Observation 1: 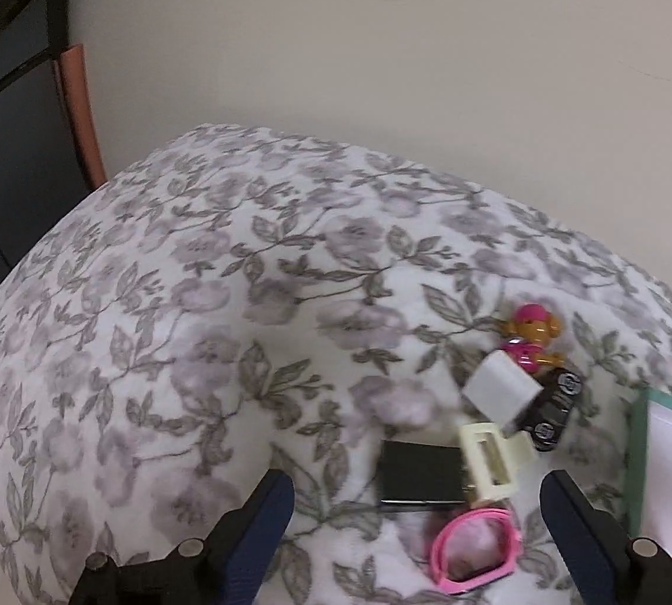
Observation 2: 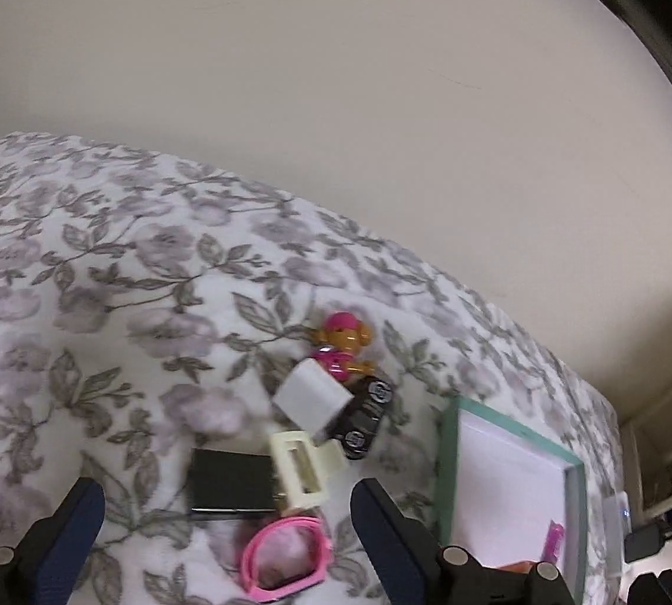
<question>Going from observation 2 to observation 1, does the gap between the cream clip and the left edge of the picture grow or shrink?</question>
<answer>grow</answer>
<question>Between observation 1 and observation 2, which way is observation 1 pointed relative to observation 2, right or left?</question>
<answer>left</answer>
